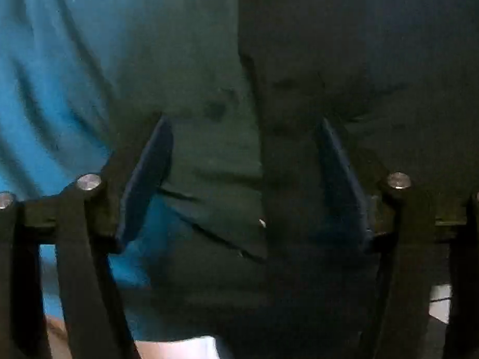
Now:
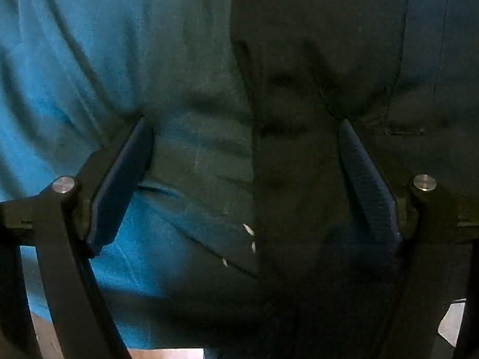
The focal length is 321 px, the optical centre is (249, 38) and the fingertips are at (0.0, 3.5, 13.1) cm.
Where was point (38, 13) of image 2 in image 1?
[53, 28]
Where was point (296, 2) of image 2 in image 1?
[294, 14]
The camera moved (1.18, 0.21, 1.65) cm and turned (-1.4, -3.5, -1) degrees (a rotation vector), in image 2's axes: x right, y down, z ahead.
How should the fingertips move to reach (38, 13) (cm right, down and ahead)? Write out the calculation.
Match in image 1: (53, 28)
Lens distortion: too large to triangulate
Depth by eye ≈ 14.1 cm
Right of the camera ≈ -11.1 cm
Down from the camera ≈ -1.3 cm
From the fingertips = (right, down, depth) - fingertips = (-11.1, -1.3, 14.1) - (0.0, 3.5, 13.1) = (-11.1, -4.8, 1.0) cm
Would the fingertips close on that exact spot? no
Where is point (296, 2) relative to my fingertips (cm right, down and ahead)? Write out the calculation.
Match in image 1: (294, 14)
Lens distortion: small
With the camera's turn undone = (294, 14) rotated by (1.4, 3.5, 1) degrees = (315, 7)
Parallax in x = 315 - 296 = 19 px
Pixels from centre = 315 - 249 = 66 px
Depth = (focal length × move right - pixels from centre × move ahead) / parallax = (321 × 1.18 - 66 × 1.65) / 19 = (378.78 - 108.9) / 19 = 269.88 / 19 = 14.2 cm
Right of the camera = (x - centre x) × depth / focal length = (296 - 249) × 14.2 / 321 = 2.1 cm
Down from the camera = (y - centre y) × depth / focal length = (2 - 38) × 14.2 / 321 = -1.6 cm
From the fingertips = (right, down, depth) - fingertips = (2.1, -1.6, 14.2) - (0.0, 3.5, 13.1) = (2.1, -5.1, 1.1) cm
Would the fingertips close on that exact spot? no
